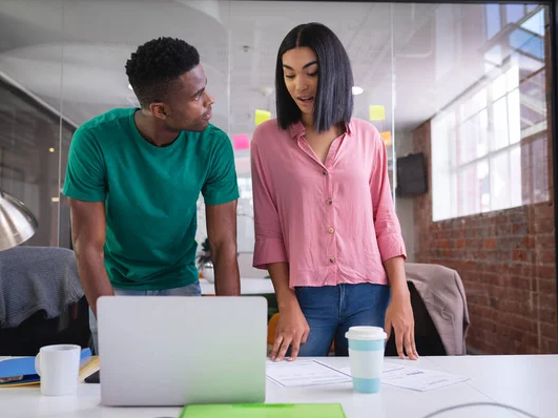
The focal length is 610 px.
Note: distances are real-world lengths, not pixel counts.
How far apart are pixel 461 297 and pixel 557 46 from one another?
207 cm

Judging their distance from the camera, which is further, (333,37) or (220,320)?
(333,37)

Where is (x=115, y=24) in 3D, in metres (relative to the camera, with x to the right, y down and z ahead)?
(-1.00, -1.12, 3.73)

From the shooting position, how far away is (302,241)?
167 cm

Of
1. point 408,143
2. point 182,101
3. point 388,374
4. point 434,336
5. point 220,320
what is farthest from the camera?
point 408,143

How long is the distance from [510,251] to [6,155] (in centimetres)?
307

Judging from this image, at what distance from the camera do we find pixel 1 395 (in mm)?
1163

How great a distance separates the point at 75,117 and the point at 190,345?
2994 millimetres

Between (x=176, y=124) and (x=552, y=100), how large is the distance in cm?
284

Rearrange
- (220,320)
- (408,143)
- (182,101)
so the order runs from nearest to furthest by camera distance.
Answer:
1. (220,320)
2. (182,101)
3. (408,143)

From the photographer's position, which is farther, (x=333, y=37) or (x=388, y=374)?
(x=333, y=37)

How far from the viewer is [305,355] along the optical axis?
5.37 feet

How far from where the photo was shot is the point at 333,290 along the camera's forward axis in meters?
1.66

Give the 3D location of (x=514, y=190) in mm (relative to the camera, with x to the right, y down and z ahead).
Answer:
(1432, -112, 3712)

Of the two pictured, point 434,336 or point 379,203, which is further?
point 434,336

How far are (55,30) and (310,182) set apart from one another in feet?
8.81

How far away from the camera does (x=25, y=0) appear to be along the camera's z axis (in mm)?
3685

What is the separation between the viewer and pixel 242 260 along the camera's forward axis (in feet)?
12.4

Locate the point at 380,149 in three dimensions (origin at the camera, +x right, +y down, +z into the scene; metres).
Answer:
(0.30, -0.17, 1.80)

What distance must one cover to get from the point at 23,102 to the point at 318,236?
2654mm

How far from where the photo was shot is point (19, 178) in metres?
3.65

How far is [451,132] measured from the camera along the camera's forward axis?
3767 millimetres

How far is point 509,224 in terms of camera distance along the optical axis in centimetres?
372
